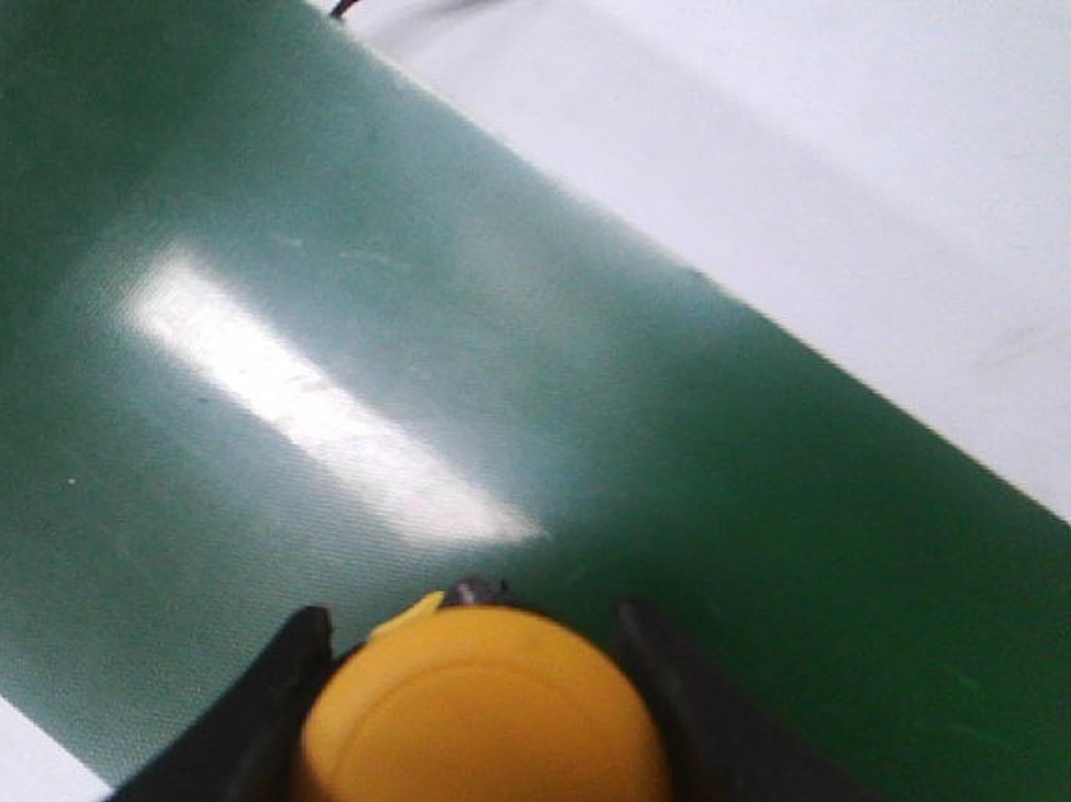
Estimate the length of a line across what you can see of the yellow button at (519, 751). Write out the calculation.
Actual size: about 3.5 cm
Edge pixels: (301, 751), (661, 751)
Size in the image = 661 - 301 = 360 px
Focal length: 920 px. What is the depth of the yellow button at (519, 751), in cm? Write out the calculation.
Distance from the camera = focal length * actual size / size in the image = 920 * 3.5 / 360 = 8.9 cm
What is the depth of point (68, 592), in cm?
17.6
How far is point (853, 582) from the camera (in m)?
0.170
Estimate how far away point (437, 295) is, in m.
0.180
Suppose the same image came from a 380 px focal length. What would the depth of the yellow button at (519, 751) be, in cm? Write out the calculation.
Distance from the camera = focal length * actual size / size in the image = 380 * 3.5 / 360 = 3.7 cm
